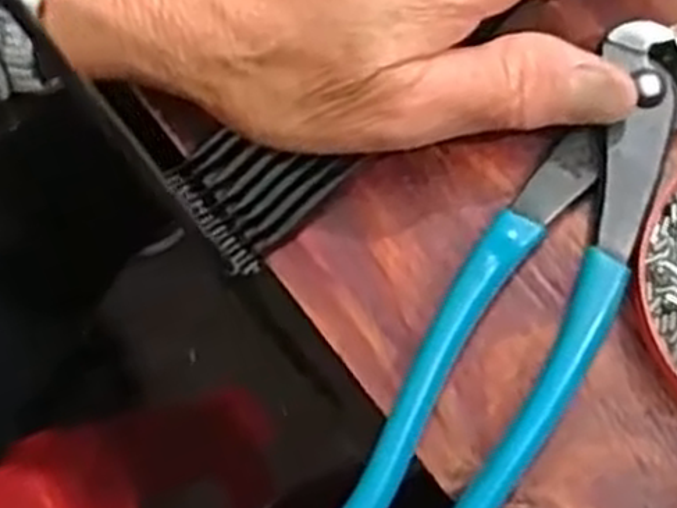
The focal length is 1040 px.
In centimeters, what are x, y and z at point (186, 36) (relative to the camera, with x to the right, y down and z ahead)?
(-3.7, -5.3, 26.0)

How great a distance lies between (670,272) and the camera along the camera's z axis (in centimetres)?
27.0

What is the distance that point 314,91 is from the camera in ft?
0.842

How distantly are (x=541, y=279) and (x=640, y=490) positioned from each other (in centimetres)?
6.0

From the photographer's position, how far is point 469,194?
0.938 feet

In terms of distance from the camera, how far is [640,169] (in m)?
0.267

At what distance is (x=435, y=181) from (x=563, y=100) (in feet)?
0.145

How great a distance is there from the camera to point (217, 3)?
0.849ft

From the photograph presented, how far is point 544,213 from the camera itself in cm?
27.5

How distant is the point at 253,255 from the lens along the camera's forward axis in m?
0.289

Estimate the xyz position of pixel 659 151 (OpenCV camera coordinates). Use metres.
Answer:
(0.085, -0.027, 0.269)

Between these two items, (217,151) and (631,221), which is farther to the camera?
(217,151)

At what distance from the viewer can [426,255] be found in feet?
0.934

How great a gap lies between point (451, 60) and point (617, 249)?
6.5cm

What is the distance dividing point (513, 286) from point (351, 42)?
0.080 meters

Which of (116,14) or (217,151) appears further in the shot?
(217,151)

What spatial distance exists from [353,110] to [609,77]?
0.214ft

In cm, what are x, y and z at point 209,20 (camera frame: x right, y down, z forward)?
(-3.1, -5.7, 25.9)

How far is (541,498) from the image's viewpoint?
26.7 centimetres

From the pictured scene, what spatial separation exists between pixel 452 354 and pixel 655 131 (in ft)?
0.261
